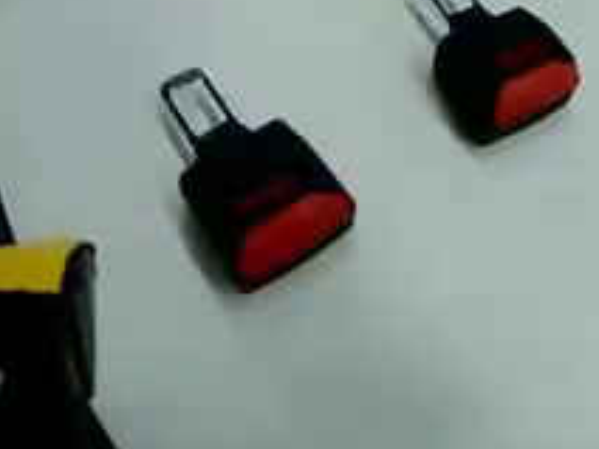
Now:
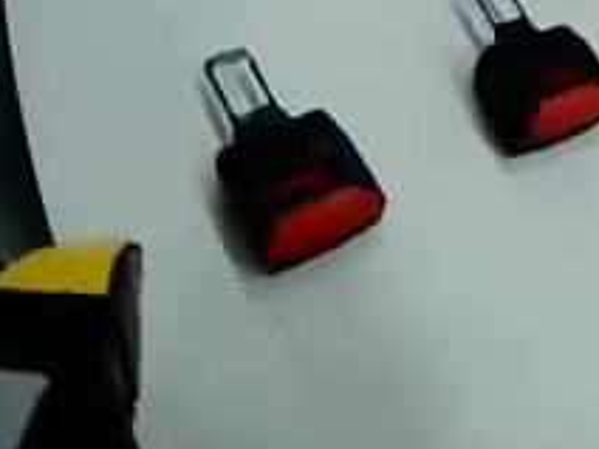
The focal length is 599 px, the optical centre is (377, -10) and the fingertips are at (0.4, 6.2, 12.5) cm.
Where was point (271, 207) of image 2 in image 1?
[239, 222]
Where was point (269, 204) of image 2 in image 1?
[238, 220]
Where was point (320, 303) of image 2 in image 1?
[300, 313]
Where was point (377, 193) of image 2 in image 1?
[345, 197]
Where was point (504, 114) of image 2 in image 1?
[467, 103]
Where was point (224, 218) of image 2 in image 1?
[194, 239]
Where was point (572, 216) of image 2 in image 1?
[549, 198]
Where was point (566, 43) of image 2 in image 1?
[523, 25]
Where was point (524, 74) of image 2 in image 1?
[483, 62]
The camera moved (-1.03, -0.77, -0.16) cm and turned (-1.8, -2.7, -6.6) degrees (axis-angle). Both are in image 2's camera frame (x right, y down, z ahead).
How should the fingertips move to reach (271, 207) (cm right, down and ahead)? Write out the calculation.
Same point in image 1: (239, 222)
Lens distortion: too large to triangulate
Estimated depth ≈ 18.4 cm
Right of the camera ≈ -3.4 cm
Down from the camera ≈ 7.1 cm
Offset = (right, down, depth) - fingertips = (-3.4, 7.1, 18.4) - (0.4, 6.2, 12.5) = (-3.8, 0.9, 5.9) cm
Between the fingers? no
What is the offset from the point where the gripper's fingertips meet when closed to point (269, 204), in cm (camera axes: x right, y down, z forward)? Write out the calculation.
Same point in image 1: (238, 220)
Lens distortion: too large to triangulate
Estimated depth ≈ 18.4 cm
Right of the camera ≈ -3.5 cm
Down from the camera ≈ 7.0 cm
Offset = (right, down, depth) - fingertips = (-3.5, 7.0, 18.4) - (0.4, 6.2, 12.5) = (-3.9, 0.8, 5.9) cm
Between the fingers? no
